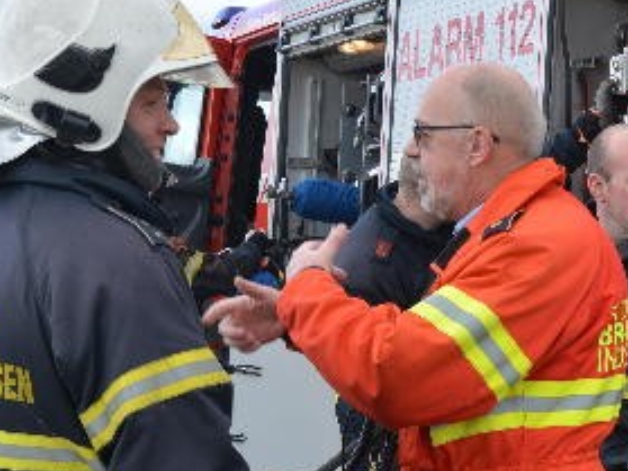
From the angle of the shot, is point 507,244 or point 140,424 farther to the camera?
point 507,244

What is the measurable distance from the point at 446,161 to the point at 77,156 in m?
0.84

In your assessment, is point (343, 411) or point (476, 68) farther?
point (343, 411)

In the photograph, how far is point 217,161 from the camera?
8391 millimetres

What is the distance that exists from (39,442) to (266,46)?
604 centimetres

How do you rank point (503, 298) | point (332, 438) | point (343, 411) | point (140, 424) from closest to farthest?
point (140, 424)
point (503, 298)
point (343, 411)
point (332, 438)

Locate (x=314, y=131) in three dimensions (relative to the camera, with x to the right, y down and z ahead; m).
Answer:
(0.00, -0.51, 7.44)

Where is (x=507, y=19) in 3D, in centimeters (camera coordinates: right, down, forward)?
(66, -74, 512)

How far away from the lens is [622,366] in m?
2.83

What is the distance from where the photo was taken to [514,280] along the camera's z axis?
8.32ft

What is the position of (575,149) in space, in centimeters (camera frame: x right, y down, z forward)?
(72, -24, 411)

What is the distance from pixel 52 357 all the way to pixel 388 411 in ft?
2.21

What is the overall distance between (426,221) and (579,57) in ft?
5.94

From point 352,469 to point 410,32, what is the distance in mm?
2427

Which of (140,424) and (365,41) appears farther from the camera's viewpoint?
(365,41)

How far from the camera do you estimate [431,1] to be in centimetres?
571

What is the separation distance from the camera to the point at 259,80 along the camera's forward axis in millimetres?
8341

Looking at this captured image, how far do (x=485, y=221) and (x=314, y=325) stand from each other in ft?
1.29

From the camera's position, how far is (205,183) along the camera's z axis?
7.64 m

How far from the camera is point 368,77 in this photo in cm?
725

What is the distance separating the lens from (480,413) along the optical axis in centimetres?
251

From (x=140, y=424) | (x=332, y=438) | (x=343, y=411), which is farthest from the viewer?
(x=332, y=438)

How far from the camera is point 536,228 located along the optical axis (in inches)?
103
